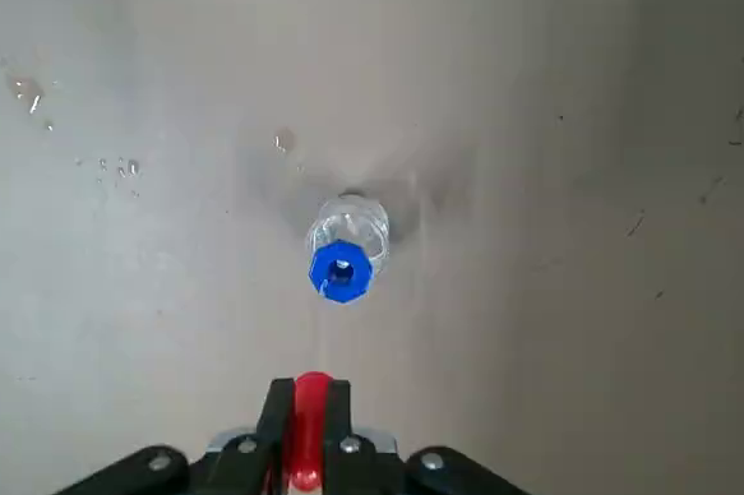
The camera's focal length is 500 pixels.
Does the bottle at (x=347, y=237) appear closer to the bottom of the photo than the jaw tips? No.
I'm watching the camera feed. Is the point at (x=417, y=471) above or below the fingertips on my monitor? Below.
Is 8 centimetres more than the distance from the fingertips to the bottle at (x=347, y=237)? No.
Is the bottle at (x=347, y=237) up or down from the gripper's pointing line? Up.
